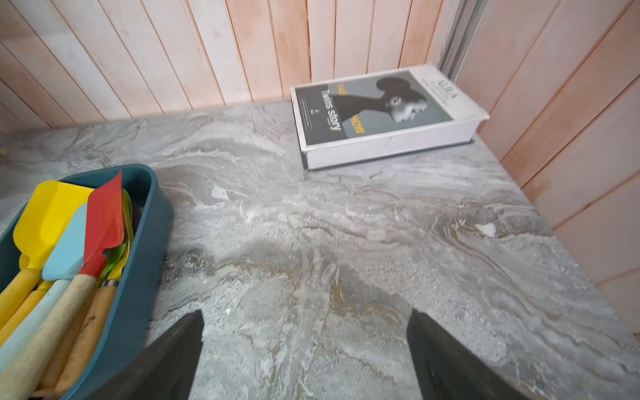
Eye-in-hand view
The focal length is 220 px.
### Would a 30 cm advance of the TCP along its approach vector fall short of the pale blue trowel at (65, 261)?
no

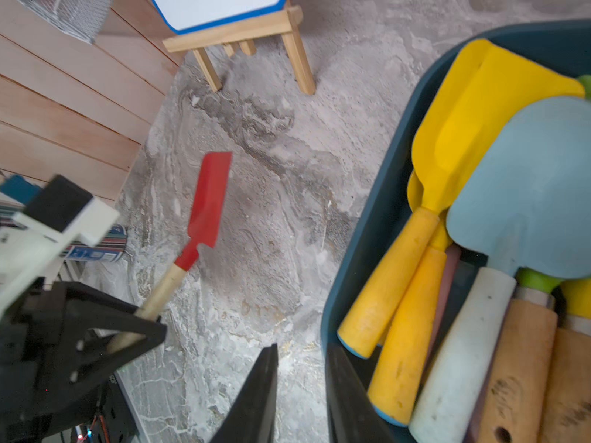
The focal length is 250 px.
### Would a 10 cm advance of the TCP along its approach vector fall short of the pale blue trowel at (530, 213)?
no

